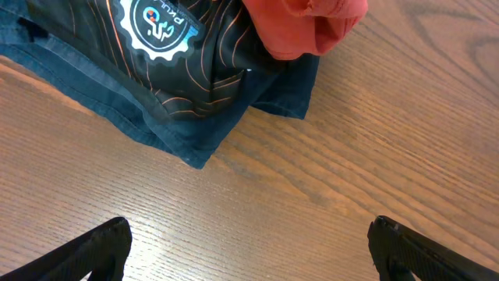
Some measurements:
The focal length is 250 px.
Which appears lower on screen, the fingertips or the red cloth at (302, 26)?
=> The fingertips.
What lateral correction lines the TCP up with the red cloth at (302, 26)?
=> 3.2 cm right.
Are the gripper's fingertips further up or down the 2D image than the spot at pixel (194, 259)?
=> Up.
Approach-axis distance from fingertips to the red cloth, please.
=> 10.2 cm.
